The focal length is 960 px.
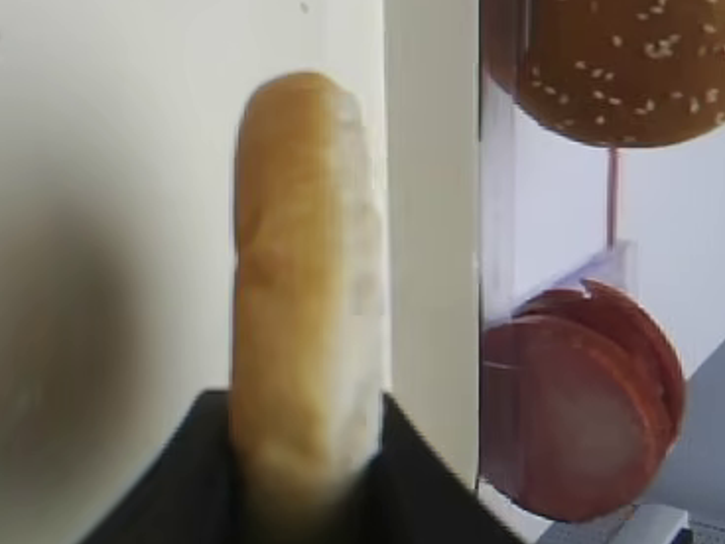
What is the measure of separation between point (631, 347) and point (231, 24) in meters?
0.157

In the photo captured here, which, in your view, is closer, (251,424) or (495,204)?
(251,424)

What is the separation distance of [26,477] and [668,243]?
0.407 meters

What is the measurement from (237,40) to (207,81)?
0.53 inches

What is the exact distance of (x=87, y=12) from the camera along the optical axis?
176mm

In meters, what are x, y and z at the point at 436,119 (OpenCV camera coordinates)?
(0.020, -0.042, 0.264)

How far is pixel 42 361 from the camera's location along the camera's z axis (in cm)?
17.8

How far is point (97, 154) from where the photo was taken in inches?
7.18

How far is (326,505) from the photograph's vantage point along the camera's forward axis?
100 mm

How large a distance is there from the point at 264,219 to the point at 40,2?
87 millimetres

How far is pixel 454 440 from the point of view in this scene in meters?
0.287

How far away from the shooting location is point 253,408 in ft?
0.327

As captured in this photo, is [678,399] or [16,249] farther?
[678,399]

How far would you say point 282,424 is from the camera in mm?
98

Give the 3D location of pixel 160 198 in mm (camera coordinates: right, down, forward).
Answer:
(-42, -15, 198)

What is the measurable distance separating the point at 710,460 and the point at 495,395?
155.3 centimetres

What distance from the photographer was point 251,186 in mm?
110

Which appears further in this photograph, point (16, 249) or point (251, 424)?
point (16, 249)

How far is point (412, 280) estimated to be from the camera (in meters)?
0.279

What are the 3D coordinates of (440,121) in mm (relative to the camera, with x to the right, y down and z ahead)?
(21, -41, 264)

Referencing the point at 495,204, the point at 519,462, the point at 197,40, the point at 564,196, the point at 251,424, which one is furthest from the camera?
the point at 564,196

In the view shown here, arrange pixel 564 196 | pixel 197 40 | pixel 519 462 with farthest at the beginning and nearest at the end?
pixel 564 196
pixel 519 462
pixel 197 40
